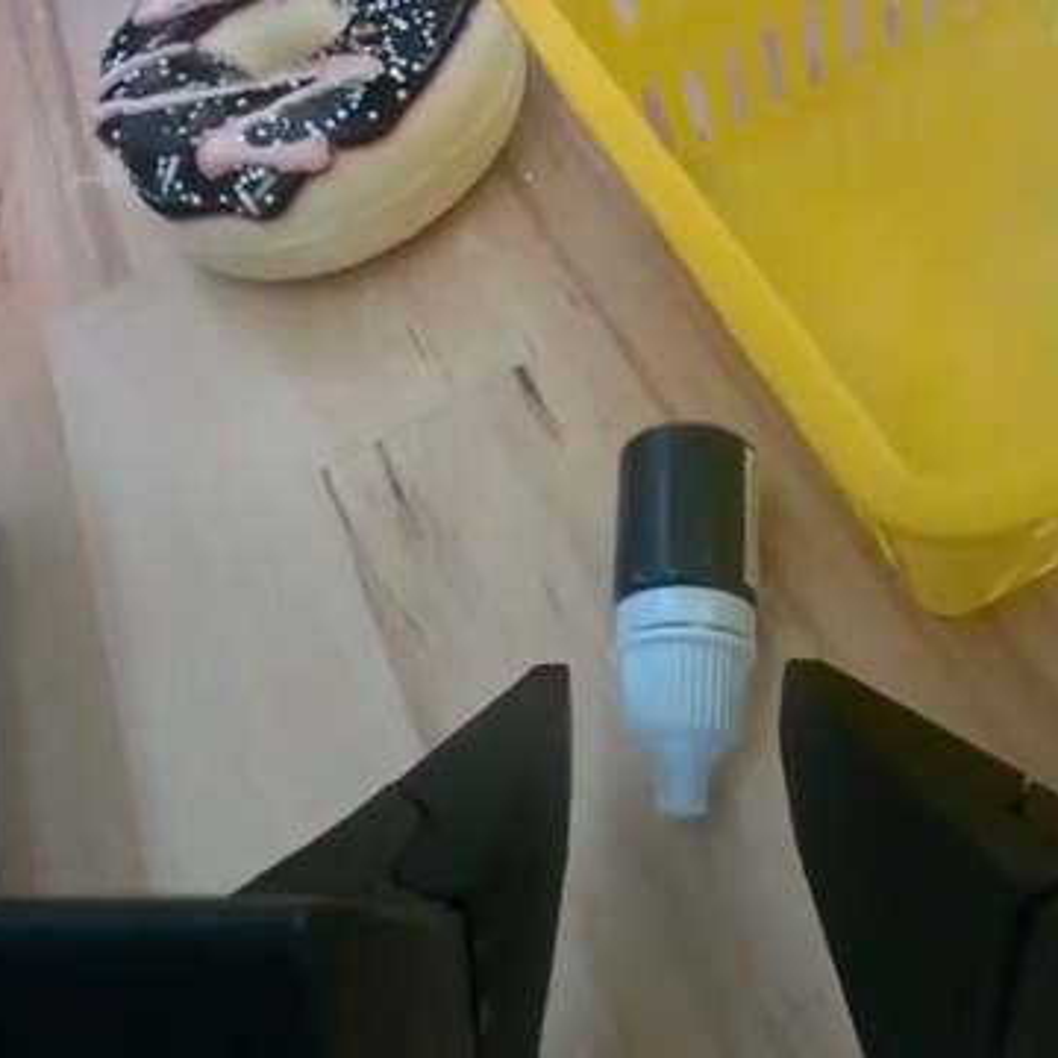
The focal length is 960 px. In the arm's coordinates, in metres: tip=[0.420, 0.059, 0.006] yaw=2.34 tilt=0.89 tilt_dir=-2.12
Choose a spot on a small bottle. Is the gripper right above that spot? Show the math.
Small bottle: pixel (689, 459)
Where the gripper would land: (697, 716)
Gap right in the picture ≈ 0.002 m
Gap up in the picture ≈ 0.033 m
Picture right, in the arm's axes = (cos(yaw), sin(yaw)) = (cos(2.34), sin(2.34)) = (-0.696, 0.718)
Picture up, in the arm's axes = (-sin(yaw), cos(yaw)) = (-0.718, -0.696)
Move = gap right · picture right + gap up · picture up = 0.002 · (-0.696, 0.718) + 0.033 · (-0.718, -0.696) = (-0.025, -0.022) m
Target = tip + move = (0.420, 0.059) + (-0.025, -0.022) = (0.395, 0.037) m
Length of the move = √((-0.025)² + (-0.022)²) = 0.033 m
Lined up (within 0.02 m)? 0.033 ≥ 0.02, so no
